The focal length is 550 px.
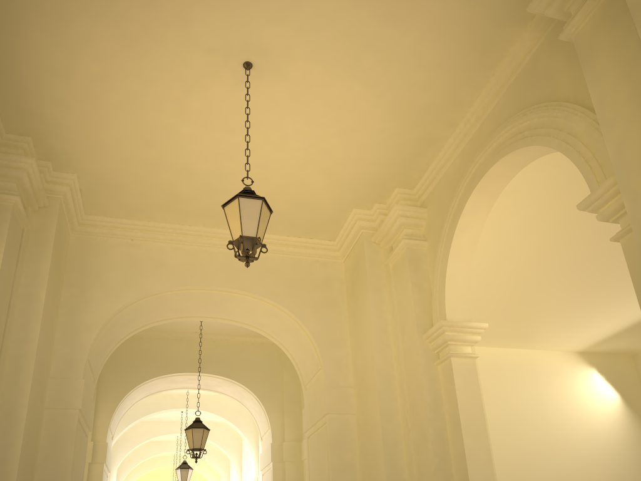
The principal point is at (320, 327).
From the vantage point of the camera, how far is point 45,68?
598 cm

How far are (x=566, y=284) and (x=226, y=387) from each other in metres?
8.20

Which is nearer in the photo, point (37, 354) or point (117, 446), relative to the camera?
point (37, 354)

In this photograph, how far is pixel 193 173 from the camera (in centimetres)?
773

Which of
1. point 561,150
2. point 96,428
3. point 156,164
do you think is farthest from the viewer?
point 96,428

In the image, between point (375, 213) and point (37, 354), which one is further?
point (375, 213)

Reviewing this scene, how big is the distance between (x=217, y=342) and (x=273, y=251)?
15.0 feet

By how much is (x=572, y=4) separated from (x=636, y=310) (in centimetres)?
1051

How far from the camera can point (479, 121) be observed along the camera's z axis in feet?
22.3

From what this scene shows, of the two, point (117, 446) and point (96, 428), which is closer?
point (96, 428)

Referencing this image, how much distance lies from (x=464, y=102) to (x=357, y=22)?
1.81 meters

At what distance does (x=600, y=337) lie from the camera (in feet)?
49.5

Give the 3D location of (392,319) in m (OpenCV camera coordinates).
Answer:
(1.08, -0.13, 8.21)

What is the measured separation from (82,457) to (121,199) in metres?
3.93

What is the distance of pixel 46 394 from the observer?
7472 millimetres

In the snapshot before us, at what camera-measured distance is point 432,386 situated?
7203 mm

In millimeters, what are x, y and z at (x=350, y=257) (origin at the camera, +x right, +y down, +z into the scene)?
(509, -1202, 9379)

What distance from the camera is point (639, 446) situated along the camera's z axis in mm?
15494

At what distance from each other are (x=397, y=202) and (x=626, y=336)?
10.1 metres

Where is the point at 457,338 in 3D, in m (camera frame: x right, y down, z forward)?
(1.78, 0.14, 7.09)

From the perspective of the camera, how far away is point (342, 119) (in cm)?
690

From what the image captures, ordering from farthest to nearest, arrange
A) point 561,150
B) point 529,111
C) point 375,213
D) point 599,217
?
point 375,213 → point 529,111 → point 561,150 → point 599,217

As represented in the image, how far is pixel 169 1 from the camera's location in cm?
535
